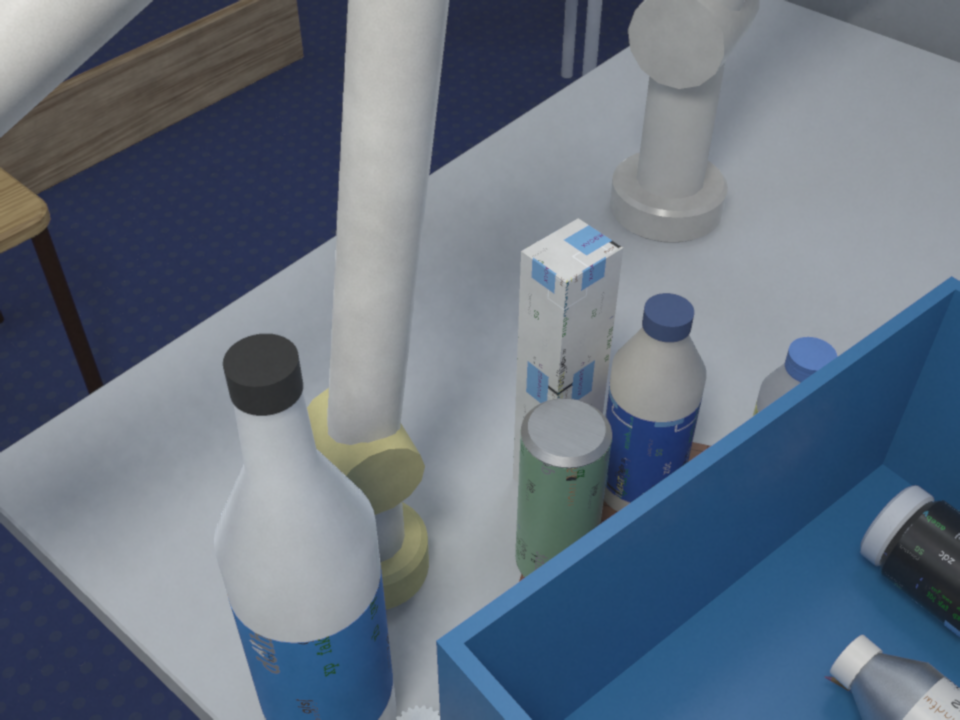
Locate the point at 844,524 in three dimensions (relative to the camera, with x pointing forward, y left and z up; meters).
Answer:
(0.737, -0.249, -0.112)

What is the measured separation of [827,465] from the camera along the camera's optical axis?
69.1 cm

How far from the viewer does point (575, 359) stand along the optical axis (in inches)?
25.87

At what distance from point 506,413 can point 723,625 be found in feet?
0.744

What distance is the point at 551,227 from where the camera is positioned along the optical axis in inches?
38.29

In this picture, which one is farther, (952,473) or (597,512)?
(952,473)

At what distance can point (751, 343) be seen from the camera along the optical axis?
34.14 inches

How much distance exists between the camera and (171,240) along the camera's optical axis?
7.423ft

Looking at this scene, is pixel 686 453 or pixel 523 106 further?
pixel 523 106

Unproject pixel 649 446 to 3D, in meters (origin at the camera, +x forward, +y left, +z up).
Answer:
(0.691, -0.108, -0.055)

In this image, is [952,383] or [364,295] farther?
[952,383]

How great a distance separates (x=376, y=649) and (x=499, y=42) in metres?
2.499

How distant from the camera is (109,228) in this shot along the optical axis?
7.515 feet

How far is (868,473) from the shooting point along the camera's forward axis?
2.509 ft

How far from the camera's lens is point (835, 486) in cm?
72.9

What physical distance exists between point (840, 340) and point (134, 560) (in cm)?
56.2

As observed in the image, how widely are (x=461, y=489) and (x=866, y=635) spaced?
281 millimetres
